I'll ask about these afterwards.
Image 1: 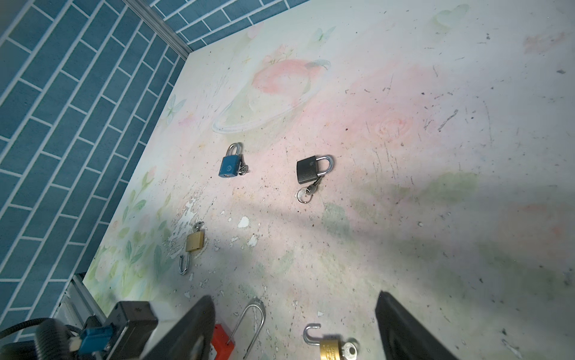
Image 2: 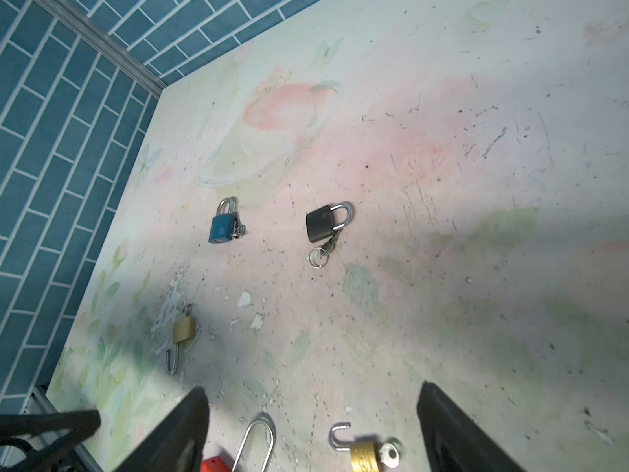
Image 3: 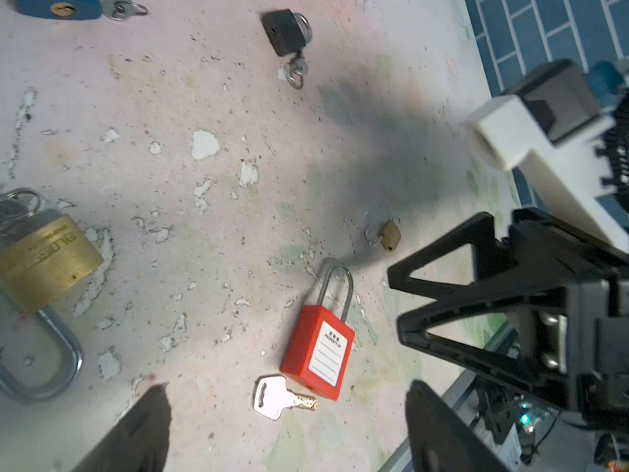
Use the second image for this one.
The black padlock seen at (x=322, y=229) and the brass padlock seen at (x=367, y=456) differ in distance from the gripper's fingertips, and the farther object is the black padlock.
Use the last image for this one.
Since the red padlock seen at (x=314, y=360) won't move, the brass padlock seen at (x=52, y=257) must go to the right in the image to meet it.
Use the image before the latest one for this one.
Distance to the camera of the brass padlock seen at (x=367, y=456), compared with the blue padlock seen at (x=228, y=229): closer.
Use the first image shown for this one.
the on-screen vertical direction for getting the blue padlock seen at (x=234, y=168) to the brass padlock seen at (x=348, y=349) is down
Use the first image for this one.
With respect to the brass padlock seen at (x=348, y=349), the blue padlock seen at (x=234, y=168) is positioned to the left in the frame.
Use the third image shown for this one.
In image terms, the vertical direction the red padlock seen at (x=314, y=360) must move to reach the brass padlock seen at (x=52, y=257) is up.
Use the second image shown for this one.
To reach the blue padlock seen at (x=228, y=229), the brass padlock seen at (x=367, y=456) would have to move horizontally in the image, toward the left.
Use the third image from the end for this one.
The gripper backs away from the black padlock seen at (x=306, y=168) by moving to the left.
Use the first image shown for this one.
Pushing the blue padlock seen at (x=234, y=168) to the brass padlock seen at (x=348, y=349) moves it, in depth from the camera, closer
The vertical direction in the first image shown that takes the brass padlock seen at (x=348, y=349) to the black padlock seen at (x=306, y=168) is up.
